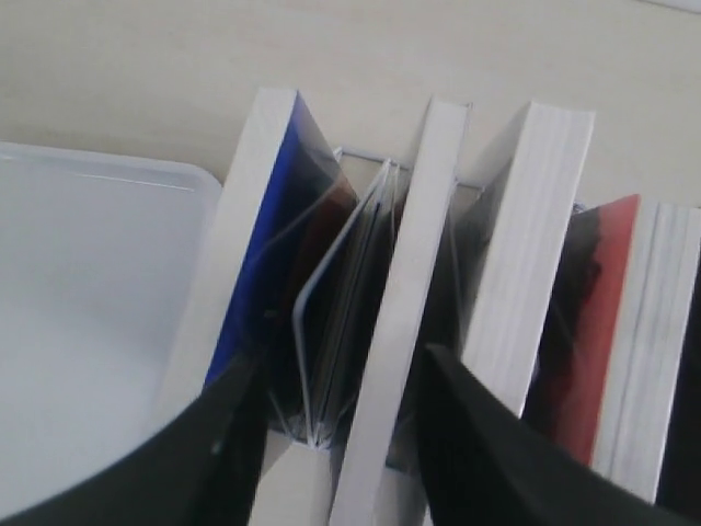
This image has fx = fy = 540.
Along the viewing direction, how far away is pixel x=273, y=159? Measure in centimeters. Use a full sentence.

The distance between the lens and pixel x=273, y=159 is 14.8 cm.

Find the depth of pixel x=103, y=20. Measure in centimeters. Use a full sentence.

The estimated depth of pixel x=103, y=20 from the camera is 38.4 cm.

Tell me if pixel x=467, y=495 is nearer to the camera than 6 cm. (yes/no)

No.

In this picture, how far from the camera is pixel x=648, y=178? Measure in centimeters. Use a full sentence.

Looking through the camera, pixel x=648, y=178 is about 34.4 cm away.

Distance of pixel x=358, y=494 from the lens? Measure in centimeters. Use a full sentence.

Pixel x=358, y=494 is at a depth of 13.6 cm.

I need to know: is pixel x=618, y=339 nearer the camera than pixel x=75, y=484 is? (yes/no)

Yes.

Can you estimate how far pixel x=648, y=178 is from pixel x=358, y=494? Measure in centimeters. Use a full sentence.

The straight-line distance between pixel x=358, y=494 and pixel x=648, y=178 is 29.8 cm.

